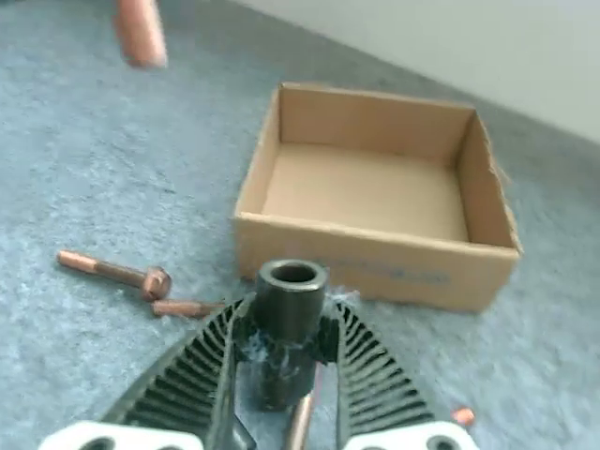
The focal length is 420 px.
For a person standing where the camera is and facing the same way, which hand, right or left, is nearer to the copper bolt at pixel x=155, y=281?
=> Left.
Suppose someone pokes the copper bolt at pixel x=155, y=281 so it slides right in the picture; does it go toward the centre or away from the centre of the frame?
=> Toward the centre.
